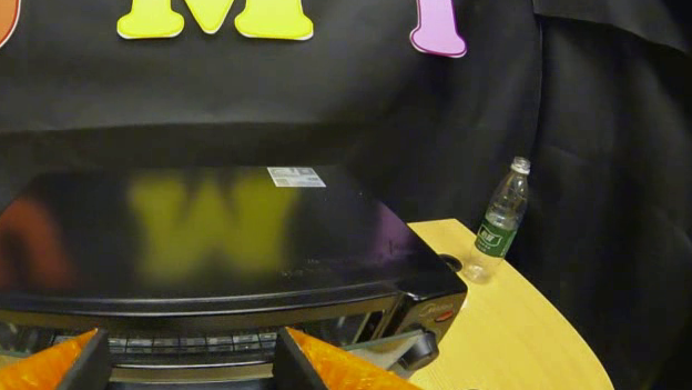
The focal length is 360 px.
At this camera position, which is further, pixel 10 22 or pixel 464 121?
pixel 464 121

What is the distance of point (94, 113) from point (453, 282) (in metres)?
0.53

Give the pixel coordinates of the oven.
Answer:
[206, 258]

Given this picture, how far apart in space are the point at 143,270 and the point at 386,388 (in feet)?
0.45

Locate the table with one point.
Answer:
[495, 348]

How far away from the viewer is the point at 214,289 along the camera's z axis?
0.16 metres

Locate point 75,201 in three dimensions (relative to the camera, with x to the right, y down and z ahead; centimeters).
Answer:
(-19.8, 0.5, 20.7)

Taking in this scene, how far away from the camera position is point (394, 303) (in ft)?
0.62

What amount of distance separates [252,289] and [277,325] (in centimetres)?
2.4

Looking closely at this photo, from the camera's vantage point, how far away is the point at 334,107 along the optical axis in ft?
2.00

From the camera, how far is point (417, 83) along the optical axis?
67.6cm

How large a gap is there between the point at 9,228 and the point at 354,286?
229 millimetres

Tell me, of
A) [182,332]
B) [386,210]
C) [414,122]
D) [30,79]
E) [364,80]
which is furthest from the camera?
[414,122]

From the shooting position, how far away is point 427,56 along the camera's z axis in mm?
664

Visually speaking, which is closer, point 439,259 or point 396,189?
point 439,259

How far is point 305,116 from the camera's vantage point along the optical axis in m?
0.59

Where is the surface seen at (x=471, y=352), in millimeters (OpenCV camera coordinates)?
(176, 205, 380)

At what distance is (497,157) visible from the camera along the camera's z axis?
2.843ft

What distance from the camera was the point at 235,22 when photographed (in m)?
0.48
